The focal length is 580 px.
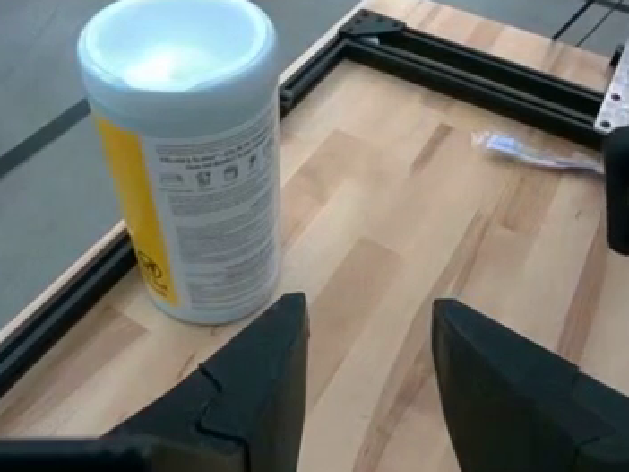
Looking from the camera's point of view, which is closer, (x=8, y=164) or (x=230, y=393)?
(x=230, y=393)

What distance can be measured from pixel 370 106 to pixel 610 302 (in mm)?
299

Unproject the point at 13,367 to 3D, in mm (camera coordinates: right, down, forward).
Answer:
(-205, 89, 397)

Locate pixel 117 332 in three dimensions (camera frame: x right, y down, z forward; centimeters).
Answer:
(-14.5, 7.1, 43.0)

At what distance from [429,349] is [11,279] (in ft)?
4.420

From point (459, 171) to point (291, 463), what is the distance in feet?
1.623

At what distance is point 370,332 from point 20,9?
2.384m

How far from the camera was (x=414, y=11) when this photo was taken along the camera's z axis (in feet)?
2.387

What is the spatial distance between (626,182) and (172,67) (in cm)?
21.8

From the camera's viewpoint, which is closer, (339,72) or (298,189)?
(298,189)

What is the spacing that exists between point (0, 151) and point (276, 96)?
1.725m

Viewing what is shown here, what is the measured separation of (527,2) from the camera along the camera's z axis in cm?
240.3

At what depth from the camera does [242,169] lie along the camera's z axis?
1.071 feet

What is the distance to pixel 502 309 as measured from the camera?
1.494 feet

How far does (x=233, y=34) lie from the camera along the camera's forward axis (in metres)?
0.307

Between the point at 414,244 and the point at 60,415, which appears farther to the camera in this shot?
the point at 414,244

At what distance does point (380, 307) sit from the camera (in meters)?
0.453

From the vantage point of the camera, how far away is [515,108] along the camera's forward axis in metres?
0.597

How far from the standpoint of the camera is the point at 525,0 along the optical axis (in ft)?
7.881

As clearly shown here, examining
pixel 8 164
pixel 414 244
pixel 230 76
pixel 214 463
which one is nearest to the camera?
pixel 214 463

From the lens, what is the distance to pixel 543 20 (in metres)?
2.313

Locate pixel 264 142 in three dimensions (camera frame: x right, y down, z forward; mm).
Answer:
(-28, -53, 327)

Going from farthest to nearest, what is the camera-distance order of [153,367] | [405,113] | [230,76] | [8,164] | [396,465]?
[8,164], [405,113], [153,367], [396,465], [230,76]
